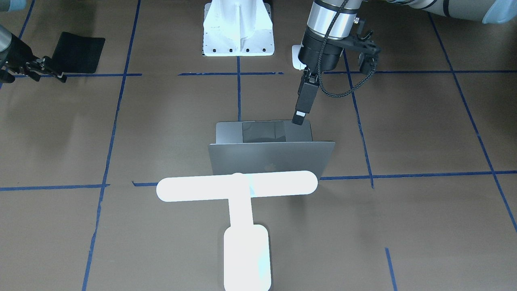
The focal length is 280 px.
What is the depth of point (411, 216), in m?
0.81
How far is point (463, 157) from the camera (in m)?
0.90
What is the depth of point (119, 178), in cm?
82.0
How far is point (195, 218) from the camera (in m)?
0.79
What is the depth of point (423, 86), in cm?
101.5
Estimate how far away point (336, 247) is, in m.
0.77
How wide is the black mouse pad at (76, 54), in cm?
14.8
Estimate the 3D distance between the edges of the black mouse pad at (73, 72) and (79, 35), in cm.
16.1
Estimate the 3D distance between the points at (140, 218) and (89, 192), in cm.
17.3
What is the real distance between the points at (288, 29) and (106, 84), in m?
0.70
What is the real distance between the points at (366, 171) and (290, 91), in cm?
36.6
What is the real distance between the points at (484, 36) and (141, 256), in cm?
148.2
